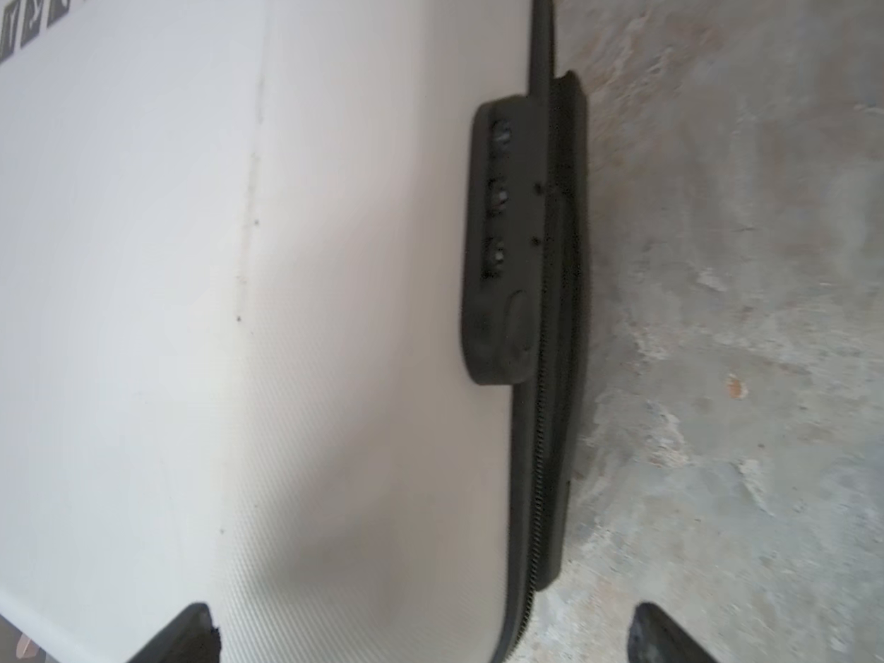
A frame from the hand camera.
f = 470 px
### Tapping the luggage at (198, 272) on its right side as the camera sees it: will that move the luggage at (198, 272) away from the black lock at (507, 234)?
yes

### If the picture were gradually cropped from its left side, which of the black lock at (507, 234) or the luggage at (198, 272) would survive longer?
the black lock

